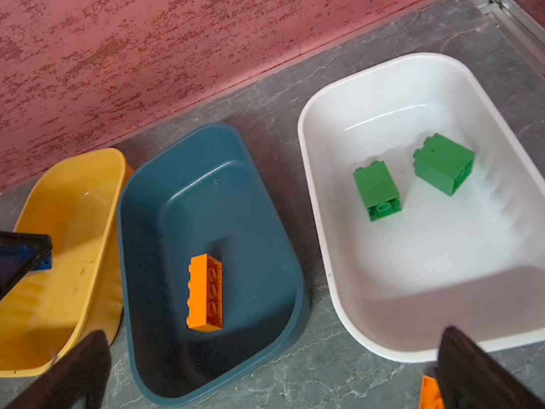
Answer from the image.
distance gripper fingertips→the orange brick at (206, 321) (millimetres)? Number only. 239
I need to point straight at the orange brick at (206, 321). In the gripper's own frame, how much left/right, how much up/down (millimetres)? 55 left; 176 down
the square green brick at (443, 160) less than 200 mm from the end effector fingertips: nope
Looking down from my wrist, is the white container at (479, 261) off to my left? nope
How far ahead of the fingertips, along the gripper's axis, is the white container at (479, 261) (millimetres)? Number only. 151
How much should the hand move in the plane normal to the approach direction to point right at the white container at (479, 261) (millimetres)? 180 right; 108 down
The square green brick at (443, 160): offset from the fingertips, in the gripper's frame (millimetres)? 161 right; 47 down; 205 forward
